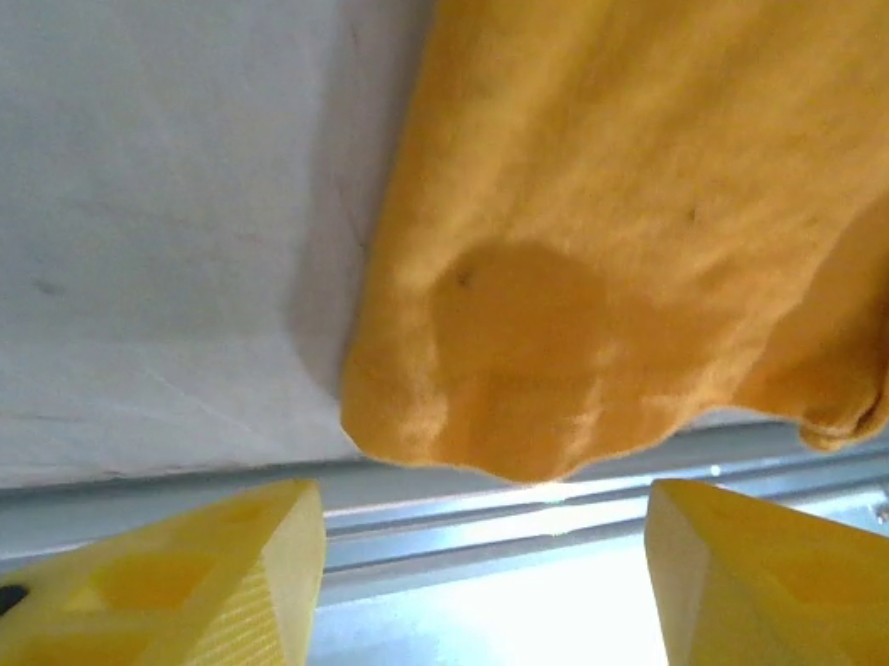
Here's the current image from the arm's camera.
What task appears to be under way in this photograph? The gripper appears to be handling or approaching a piece of fabric, although the exact task is unclear.
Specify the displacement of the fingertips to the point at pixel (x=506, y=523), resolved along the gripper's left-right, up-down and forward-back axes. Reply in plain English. The fingertips need to go 0.7 cm right, 8.2 cm down and 7.3 cm forward.
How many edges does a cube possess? A cube possesses twelve edges.
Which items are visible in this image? An orange cloth, two yellow gripper fingers, a pale grey surface and a shiny metallic edge.
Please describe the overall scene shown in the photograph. A piece of orange fabric lies on a pale grey, lightly marked surface, with shadows falling across it. Along the near side of that surface runs a shiny, ridged metallic edge, with a bright reflective area beyond it. Two yellow gripper fingers extend into view from the lower corners.
